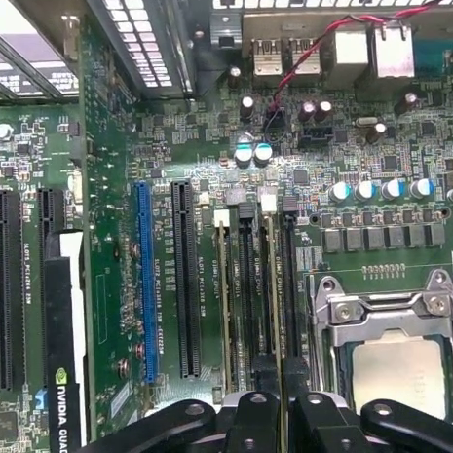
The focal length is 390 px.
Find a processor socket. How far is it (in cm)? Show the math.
Pixel: (401, 370)
Opposite edges: (353, 372), (444, 375)
Apparent size = √((444 - 353)² + (375 - 372)²) = 91 px
True size ≈ 4.3 cm
Depth = focal length · true size / apparent size = 390 · 4.3 / 91 = 18.4 cm
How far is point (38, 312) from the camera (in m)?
0.18
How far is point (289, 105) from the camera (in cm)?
19.1
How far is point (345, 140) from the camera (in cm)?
19.2
